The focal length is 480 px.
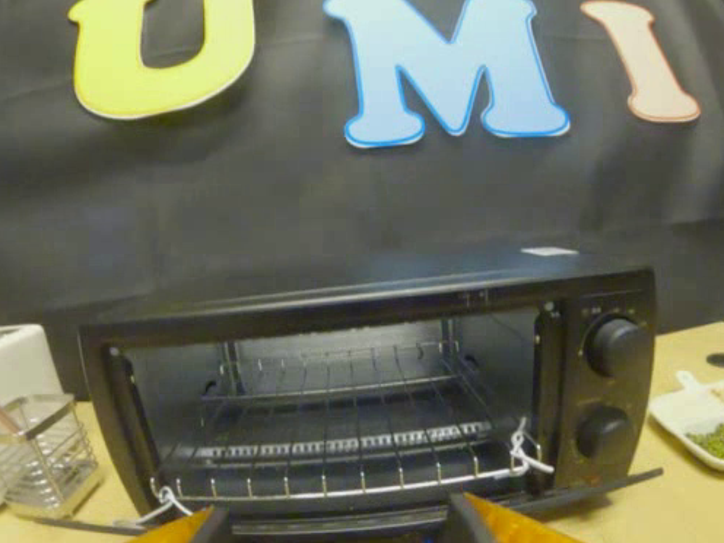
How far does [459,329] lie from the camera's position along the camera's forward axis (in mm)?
478

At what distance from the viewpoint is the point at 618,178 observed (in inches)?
26.23

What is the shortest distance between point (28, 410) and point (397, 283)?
0.425 metres

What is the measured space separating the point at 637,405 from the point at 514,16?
72.8cm

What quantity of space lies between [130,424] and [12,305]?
524mm

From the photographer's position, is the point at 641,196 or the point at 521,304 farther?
the point at 641,196

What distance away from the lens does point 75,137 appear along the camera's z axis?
597mm

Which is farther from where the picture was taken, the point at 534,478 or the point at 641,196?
the point at 641,196

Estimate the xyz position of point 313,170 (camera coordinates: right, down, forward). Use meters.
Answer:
(-0.067, -0.163, 0.641)

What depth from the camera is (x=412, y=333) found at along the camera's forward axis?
1.758ft

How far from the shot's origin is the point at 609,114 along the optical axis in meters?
0.669

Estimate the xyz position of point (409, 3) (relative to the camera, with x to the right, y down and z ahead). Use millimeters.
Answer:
(89, -507, 657)

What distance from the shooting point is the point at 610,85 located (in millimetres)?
672

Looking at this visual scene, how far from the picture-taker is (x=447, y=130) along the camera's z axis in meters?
0.652

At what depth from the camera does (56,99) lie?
588mm

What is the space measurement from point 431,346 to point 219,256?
1.064ft

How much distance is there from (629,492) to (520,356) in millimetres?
173

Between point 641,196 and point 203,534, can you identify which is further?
point 641,196

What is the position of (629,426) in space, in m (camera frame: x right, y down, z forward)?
(0.181, 0.113, 0.258)

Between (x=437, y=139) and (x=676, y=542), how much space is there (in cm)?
62.0

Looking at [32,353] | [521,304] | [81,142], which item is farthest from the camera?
[81,142]

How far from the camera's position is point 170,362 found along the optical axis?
0.344 meters

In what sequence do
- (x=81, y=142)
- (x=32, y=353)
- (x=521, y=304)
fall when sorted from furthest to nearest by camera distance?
(x=81, y=142) > (x=32, y=353) > (x=521, y=304)
